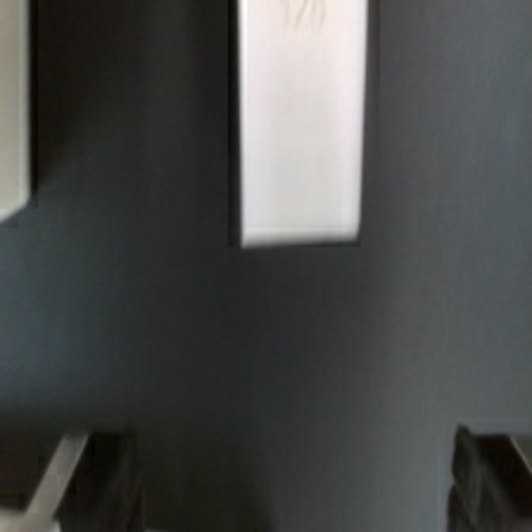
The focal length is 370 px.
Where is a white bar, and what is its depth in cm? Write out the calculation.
Pixel: (302, 62)
Edges: (241, 123), (362, 123)
Size in the image = 362 − 241 = 121 px
Physical size ≈ 3.1 cm
Depth = focal length × physical size / size in the image = 370 × 3.1 / 121 = 9.5 cm
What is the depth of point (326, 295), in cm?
13.5
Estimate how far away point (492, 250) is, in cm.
13.5
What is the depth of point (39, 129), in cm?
12.3
